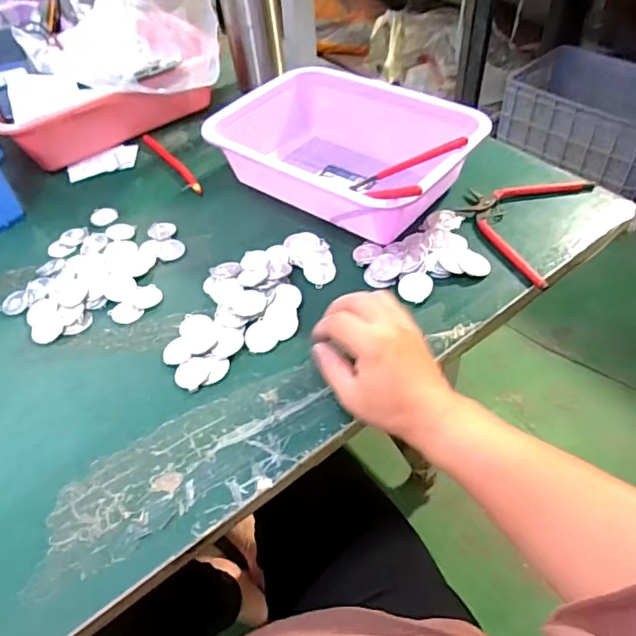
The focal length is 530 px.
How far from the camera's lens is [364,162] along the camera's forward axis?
62.5 centimetres

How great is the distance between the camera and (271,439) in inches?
15.60

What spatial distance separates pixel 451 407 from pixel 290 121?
43.9cm

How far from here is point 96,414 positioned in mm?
433

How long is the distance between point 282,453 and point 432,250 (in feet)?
0.795

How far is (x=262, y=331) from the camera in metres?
0.461

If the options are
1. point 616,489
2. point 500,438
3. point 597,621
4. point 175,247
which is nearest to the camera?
point 597,621

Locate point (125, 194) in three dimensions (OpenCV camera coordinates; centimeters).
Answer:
(-23.0, -14.7, 63.1)

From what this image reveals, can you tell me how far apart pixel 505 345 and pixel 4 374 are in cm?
101.5

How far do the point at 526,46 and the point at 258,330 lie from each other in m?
1.876

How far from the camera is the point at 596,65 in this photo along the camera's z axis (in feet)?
5.814

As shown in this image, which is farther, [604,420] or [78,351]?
[604,420]

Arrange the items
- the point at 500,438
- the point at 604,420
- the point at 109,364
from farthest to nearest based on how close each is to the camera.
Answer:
the point at 604,420 → the point at 109,364 → the point at 500,438

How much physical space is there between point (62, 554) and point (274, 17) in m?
0.671

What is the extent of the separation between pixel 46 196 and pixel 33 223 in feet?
0.182

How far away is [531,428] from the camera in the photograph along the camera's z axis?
3.961 feet

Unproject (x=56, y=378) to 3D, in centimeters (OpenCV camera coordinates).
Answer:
(-22.6, 5.2, 45.8)

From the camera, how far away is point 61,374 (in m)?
0.460

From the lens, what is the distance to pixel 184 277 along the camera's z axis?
1.709 ft

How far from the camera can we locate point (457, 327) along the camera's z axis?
453mm

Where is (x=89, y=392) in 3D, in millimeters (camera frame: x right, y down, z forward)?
(-193, 63, 446)

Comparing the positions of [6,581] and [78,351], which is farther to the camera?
[78,351]

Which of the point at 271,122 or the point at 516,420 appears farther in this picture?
the point at 516,420
